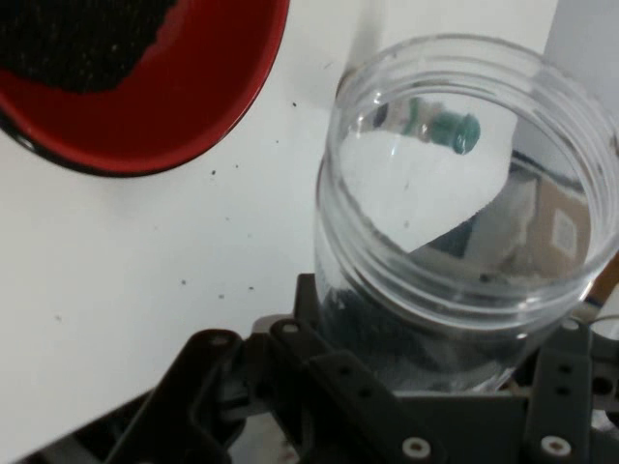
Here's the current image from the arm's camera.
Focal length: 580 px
Prompt: Any bowl in view? True or false?
Response: true

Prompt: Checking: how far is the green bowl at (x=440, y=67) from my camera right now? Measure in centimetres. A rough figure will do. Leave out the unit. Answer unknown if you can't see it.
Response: unknown

Prompt: What's the distance between the spot at (x=150, y=355) and the spot at (x=44, y=210)? Measure in centimetres. A rough figure will do. Leave out the unit.
Response: 14

